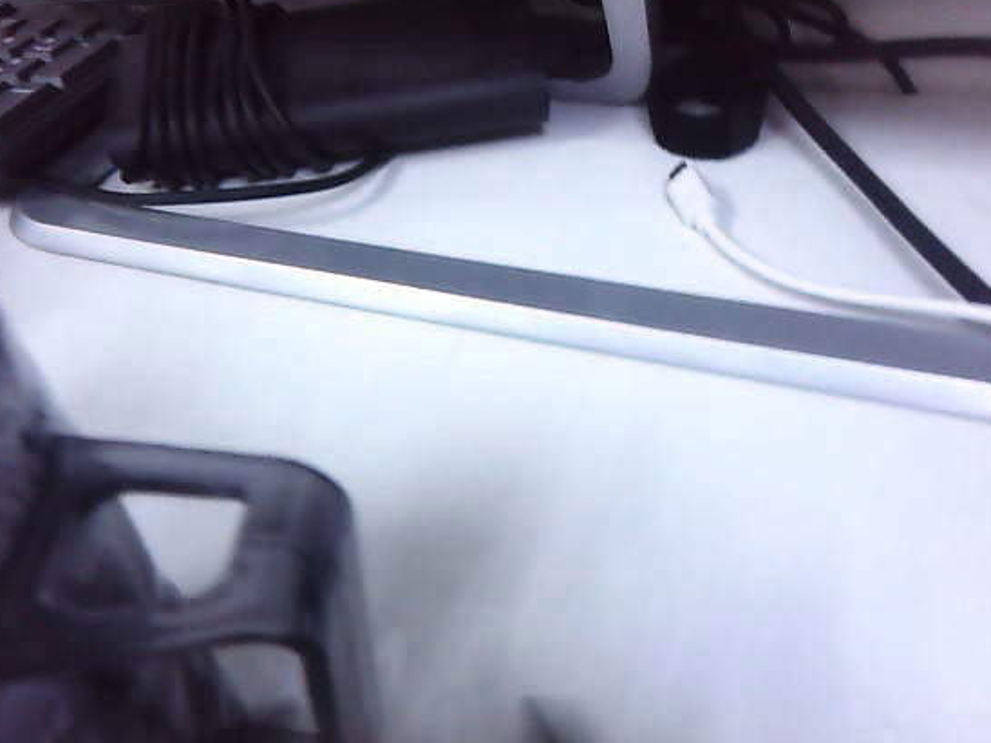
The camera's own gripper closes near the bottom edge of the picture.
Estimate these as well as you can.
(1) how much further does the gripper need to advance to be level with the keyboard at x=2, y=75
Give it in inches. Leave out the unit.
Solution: 9.5
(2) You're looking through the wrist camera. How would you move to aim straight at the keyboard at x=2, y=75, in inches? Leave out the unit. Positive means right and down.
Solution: [-6.6, -1.0]
